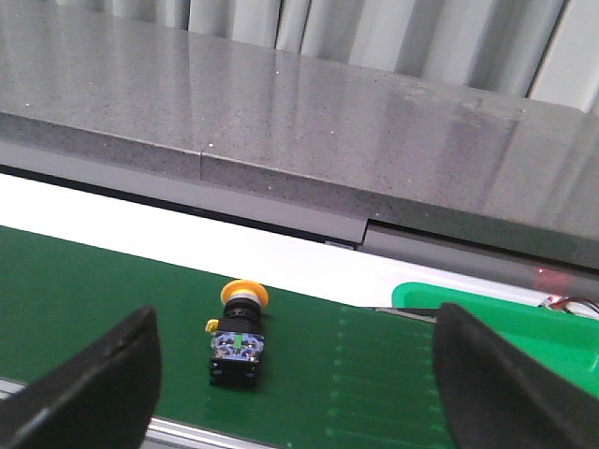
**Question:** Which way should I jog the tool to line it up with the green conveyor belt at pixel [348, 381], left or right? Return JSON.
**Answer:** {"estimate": "right"}

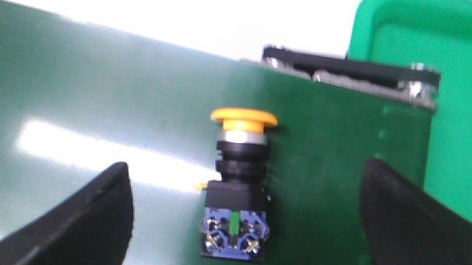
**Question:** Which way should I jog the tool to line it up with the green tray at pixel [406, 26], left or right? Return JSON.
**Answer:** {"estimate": "right"}

